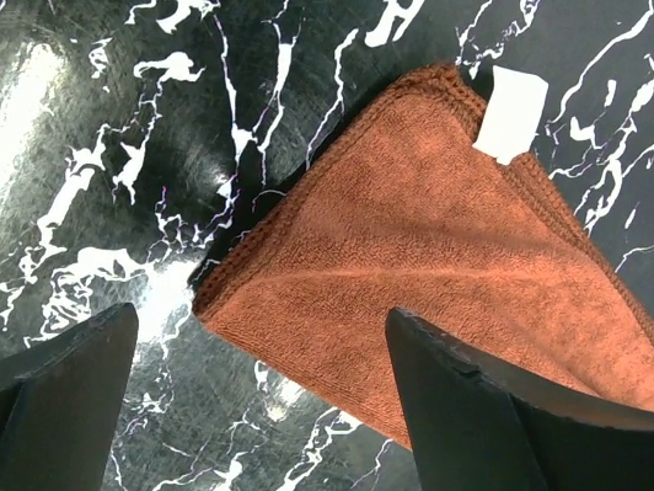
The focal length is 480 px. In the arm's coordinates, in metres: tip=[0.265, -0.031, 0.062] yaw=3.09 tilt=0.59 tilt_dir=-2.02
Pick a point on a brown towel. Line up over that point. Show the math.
Brown towel: pixel (408, 219)
Spot straight below the gripper: (239, 280)
Error right in the image ≈ 0.075 m
Error up in the image ≈ 0.018 m
Image right, in the arm's axes = (cos(yaw), sin(yaw)) = (cos(3.09), sin(3.09)) = (-0.999, 0.052)
Image up, in the arm's axes = (-sin(yaw), cos(yaw)) = (-0.052, -0.999)
Move = error right × image right + error up × image up = 0.075 × (-0.999, 0.052) + 0.018 × (-0.052, -0.999) = (-0.076, -0.014) m
Target = tip + move = (0.265, -0.031) + (-0.076, -0.014) = (0.189, -0.045) m
Length of the move = √((-0.076)² + (-0.014)²) = 0.077 m
Lined up to begin with (within 0.02 m)? 0.077 ≥ 0.02, so no
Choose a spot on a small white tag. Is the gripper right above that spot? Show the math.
Small white tag: pixel (515, 106)
Spot straight below the gripper: (239, 280)
Error right in the image ≈ 0.115 m
Error up in the image ≈ 0.064 m
Image right, in the arm's axes = (cos(yaw), sin(yaw)) = (cos(3.09), sin(3.09)) = (-0.999, 0.052)
Image up, in the arm's axes = (-sin(yaw), cos(yaw)) = (-0.052, -0.999)
Move = error right × image right + error up × image up = 0.115 × (-0.999, 0.052) + 0.064 × (-0.052, -0.999) = (-0.118, -0.058) m
Target = tip + move = (0.265, -0.031) + (-0.118, -0.058) = (0.147, -0.089) m
Length of the move = √((-0.118)² + (-0.058)²) = 0.131 m
Lined up (within 0.02 m)? 0.131 ≥ 0.02, so no
